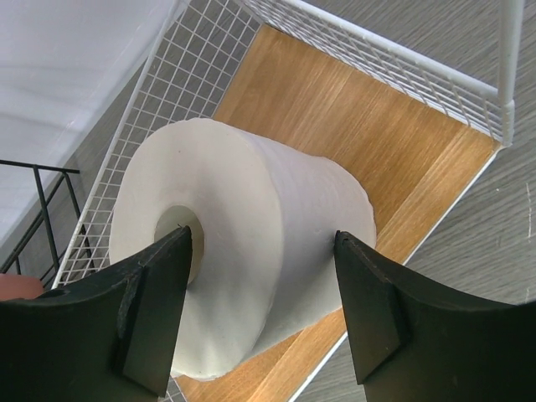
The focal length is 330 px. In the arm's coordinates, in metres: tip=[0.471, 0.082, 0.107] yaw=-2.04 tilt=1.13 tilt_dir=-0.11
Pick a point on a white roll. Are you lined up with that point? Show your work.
White roll: pixel (263, 205)
Spot straight below the gripper: (263, 240)
Offset right in the picture: about 0.021 m
Offset up in the picture: about 0.012 m
Picture right, in the arm's axes = (cos(yaw), sin(yaw)) = (cos(-2.04), sin(-2.04)) = (-0.452, -0.892)
Picture up, in the arm's axes = (-sin(yaw), cos(yaw)) = (0.892, -0.452)
Move = offset right * picture right + offset up * picture up = 0.021 * (-0.452, -0.892) + 0.012 * (0.892, -0.452) = (0.001, -0.024) m
New position = tip + move = (0.471, 0.082) + (0.001, -0.024) = (0.472, 0.058) m
Length of the move = sqrt(0.001^2 + (-0.024)^2) = 0.024 m
Lined up (within 0.02 m)? 0.024 >= 0.02, so no
